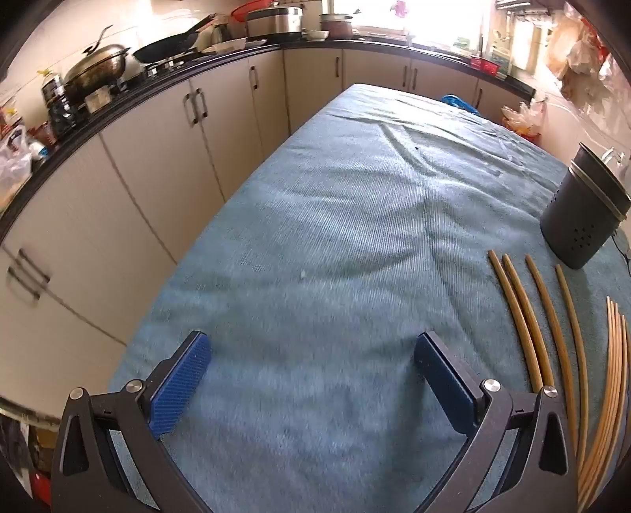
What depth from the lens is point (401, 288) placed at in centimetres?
13.7

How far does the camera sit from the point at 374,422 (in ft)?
0.31

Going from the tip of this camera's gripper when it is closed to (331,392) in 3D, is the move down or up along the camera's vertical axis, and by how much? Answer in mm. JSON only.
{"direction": "down", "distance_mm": 28}

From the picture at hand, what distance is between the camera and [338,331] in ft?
0.40

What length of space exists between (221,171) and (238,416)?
1.07 meters

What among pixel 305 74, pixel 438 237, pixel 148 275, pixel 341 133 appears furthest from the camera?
pixel 305 74

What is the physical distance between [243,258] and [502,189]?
274mm

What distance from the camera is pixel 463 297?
0.434 feet

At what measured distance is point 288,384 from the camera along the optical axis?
0.11 metres

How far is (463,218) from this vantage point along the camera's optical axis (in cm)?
17.2

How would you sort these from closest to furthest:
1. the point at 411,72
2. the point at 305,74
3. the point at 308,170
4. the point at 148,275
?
the point at 308,170, the point at 148,275, the point at 411,72, the point at 305,74

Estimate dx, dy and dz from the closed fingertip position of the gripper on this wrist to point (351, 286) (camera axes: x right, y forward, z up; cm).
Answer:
(2.2, 0.8, 2.1)

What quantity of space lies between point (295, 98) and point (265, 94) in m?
0.28

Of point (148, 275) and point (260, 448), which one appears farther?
point (148, 275)

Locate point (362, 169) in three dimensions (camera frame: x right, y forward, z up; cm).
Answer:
(4.4, 20.5, 8.4)

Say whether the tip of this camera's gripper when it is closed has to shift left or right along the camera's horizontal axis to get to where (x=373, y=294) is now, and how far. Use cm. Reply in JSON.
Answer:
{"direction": "right", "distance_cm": 3.4}

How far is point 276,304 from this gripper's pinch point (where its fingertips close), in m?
0.02

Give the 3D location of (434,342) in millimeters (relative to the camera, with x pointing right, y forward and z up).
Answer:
(55, 97, -36)

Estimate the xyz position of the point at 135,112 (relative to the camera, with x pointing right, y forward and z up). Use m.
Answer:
(-0.512, 0.452, 0.431)

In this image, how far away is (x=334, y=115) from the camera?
28.5 centimetres

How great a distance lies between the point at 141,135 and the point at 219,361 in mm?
748

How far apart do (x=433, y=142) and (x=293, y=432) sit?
319 millimetres

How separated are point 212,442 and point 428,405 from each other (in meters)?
0.11

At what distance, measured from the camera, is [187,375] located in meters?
0.09

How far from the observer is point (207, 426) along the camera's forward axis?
9.2 cm

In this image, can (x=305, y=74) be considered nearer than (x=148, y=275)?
No

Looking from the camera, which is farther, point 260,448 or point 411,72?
point 411,72
